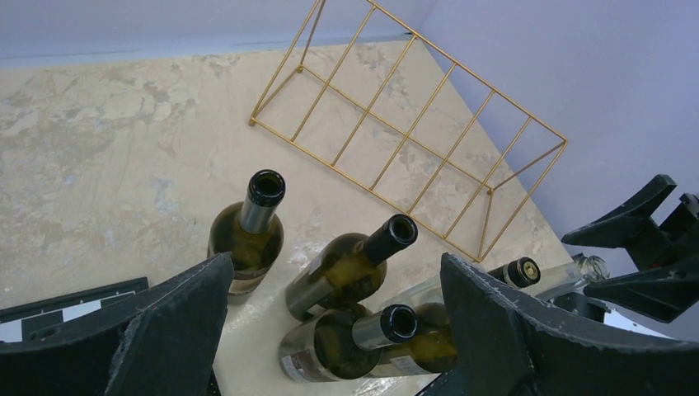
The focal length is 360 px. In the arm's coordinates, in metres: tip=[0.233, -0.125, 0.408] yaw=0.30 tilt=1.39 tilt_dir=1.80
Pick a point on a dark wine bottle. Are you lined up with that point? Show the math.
Dark wine bottle: pixel (330, 346)
Where the gripper would land if it went straight down: (234, 360)
Error right in the image ≈ 0.069 m
Error up in the image ≈ -0.005 m, after correcting for the viewing angle (in raw pixels, the point is above the landing spot)
Image right, in the arm's axes = (cos(yaw), sin(yaw)) = (cos(0.30), sin(0.30)) = (0.955, 0.296)
Image up, in the arm's axes = (-sin(yaw), cos(yaw)) = (-0.296, 0.955)
Move = error right × image right + error up × image up = 0.069 × (0.955, 0.296) + (-0.005) × (-0.296, 0.955) = (0.067, 0.016) m
Goal = tip + move = (0.233, -0.125) + (0.067, 0.016) = (0.300, -0.109) m
Length of the move = √(0.067² + 0.016²) = 0.069 m
Lined up (within 0.02 m)? 0.069 ≥ 0.02, so no
